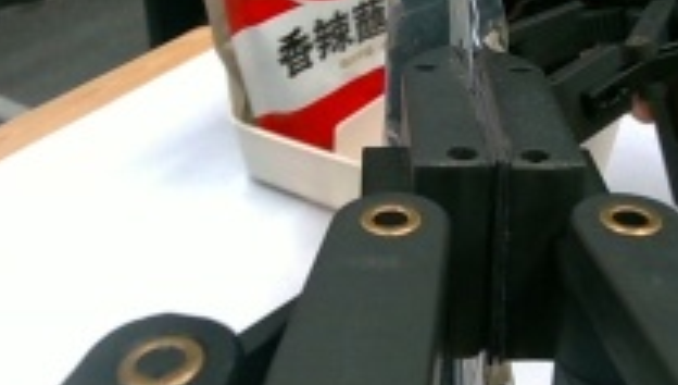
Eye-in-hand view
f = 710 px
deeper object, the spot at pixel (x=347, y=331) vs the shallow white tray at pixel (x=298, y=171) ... the shallow white tray at pixel (x=298, y=171)
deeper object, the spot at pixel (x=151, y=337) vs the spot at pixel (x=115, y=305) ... the spot at pixel (x=115, y=305)
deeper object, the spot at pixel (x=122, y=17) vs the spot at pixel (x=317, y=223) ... the spot at pixel (x=122, y=17)
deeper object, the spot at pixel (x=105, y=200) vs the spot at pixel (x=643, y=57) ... the spot at pixel (x=105, y=200)
